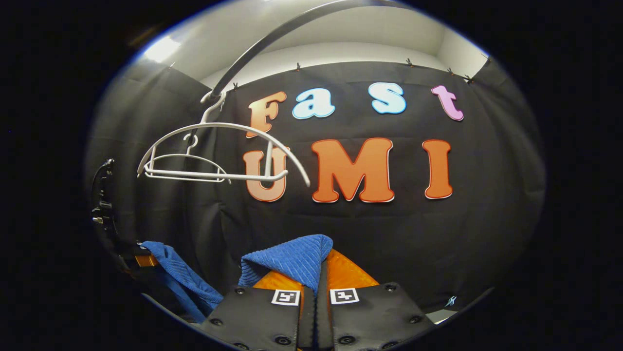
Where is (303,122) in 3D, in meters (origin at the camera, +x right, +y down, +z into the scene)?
(-0.052, -0.341, 0.777)

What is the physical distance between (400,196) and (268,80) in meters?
1.21

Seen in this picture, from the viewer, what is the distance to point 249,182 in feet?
2.90

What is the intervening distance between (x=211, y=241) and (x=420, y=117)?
4.799ft

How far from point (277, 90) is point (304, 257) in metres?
1.08

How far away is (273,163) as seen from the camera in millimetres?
818

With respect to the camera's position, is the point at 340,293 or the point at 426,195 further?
the point at 426,195

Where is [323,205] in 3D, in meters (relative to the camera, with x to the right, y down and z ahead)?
(0.049, 0.139, 0.711)

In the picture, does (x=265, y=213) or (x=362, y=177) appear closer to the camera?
(x=362, y=177)

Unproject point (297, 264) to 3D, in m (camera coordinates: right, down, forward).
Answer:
(-0.011, 0.067, 0.094)

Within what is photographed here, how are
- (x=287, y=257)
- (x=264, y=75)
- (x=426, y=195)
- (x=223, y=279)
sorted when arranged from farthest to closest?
(x=264, y=75), (x=223, y=279), (x=426, y=195), (x=287, y=257)

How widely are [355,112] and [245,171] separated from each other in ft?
2.40

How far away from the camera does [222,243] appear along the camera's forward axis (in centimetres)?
85.1

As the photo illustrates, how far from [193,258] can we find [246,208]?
1.803 feet

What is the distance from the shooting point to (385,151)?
24.98 inches

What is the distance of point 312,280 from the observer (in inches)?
3.08

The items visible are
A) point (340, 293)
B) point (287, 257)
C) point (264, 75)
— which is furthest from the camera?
point (264, 75)

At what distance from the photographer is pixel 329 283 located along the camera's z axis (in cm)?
7.7

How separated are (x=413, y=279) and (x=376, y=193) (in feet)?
1.93

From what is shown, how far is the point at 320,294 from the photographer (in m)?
0.07

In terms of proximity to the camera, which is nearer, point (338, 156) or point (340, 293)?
point (340, 293)

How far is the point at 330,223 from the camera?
2.278ft

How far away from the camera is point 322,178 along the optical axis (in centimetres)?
71.6
